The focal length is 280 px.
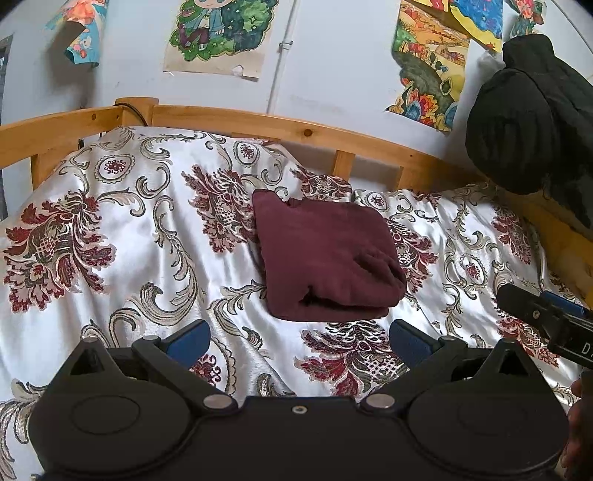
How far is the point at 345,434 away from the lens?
0.160 ft

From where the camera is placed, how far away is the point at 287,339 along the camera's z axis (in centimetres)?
30.3

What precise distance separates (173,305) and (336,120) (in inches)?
24.80

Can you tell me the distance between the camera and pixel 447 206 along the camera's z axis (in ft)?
2.08

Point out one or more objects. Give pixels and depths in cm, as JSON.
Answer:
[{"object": "satin bedspread", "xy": [122, 236], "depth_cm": 26.9}]

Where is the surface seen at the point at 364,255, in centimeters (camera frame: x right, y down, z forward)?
(9.1, 0.0, 38.6)

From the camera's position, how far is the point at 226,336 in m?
0.26

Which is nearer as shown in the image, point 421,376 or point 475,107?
point 421,376

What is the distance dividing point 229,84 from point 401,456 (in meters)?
0.76

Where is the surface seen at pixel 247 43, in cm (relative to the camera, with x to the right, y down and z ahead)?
(-13.3, -53.5, 54.1)

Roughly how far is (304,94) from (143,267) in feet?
1.95

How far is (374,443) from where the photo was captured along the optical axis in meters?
0.04

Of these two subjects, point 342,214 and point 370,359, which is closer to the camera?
point 370,359

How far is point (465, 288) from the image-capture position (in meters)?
0.47

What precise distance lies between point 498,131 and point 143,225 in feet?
2.24

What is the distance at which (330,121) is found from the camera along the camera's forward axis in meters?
0.68

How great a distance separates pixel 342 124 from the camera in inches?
26.98
